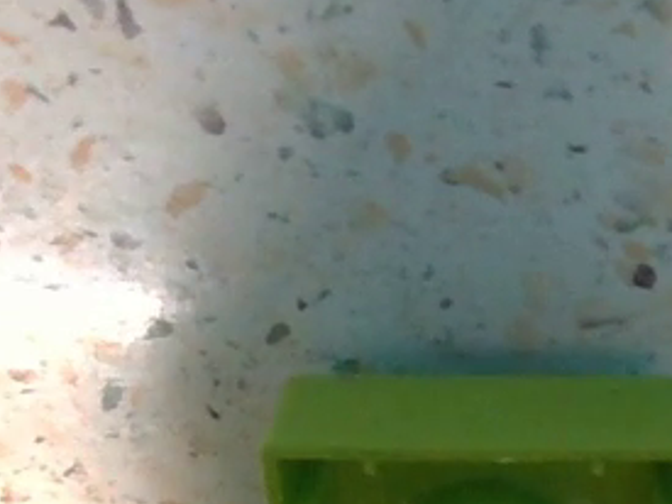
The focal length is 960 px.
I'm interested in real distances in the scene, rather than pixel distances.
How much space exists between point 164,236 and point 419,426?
26 millimetres

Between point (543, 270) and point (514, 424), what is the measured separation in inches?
0.53

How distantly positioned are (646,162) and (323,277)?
0.088 feet

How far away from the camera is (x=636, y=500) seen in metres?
0.07

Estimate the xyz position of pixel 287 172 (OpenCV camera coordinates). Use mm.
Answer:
(-4, -6, 75)

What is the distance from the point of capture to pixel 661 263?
7.2 cm

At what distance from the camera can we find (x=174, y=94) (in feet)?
0.24

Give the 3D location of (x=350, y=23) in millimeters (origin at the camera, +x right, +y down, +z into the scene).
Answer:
(1, -16, 69)

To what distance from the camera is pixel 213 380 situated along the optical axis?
0.08 meters

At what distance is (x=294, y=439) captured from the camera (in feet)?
0.22

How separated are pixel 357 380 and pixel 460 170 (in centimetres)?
1.8

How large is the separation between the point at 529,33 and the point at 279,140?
0.066 ft

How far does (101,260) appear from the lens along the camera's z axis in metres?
0.08

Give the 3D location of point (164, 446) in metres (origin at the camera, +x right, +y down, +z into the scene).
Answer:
(-0.015, 0.017, 0.087)

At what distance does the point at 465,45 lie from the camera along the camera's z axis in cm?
6.8

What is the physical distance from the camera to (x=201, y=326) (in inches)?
3.20

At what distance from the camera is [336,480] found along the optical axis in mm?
76

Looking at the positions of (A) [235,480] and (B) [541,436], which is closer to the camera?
(B) [541,436]

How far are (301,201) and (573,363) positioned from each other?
0.084 ft
